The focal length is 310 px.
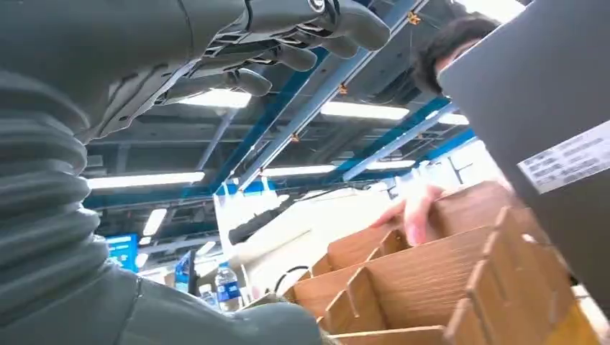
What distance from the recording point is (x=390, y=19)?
8.744 ft

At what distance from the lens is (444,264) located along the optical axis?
19.0 centimetres

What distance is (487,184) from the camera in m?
0.20

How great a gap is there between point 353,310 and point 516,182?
0.522 feet

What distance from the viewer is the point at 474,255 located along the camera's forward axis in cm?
17.8

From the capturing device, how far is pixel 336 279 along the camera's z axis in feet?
0.84

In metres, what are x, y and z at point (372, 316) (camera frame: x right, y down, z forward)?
(0.043, 0.098, 0.218)

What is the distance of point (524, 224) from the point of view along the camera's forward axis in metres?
0.18

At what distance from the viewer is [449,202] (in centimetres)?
22.5

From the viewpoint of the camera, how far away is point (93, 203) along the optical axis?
3.51 metres

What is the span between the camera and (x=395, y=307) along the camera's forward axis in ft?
0.71

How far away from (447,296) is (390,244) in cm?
7.3

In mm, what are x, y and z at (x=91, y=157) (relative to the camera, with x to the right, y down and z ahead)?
(-2299, -214, 3207)

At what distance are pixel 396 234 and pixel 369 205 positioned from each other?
333mm

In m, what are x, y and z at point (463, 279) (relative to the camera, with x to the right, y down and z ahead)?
(0.090, 0.060, 0.183)
